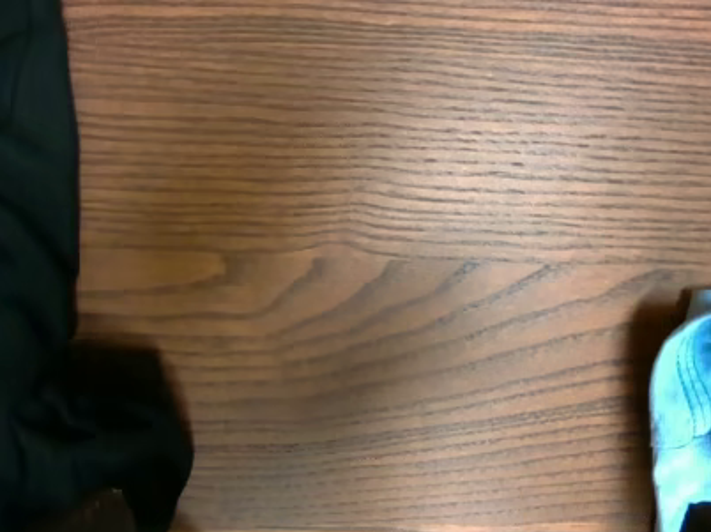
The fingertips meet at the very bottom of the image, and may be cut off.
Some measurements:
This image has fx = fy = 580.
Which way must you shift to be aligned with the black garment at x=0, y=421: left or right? Left.
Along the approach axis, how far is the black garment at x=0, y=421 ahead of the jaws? 3.9 inches.
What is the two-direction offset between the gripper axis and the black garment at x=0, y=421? Left 5.8 inches, then down 2.1 inches.
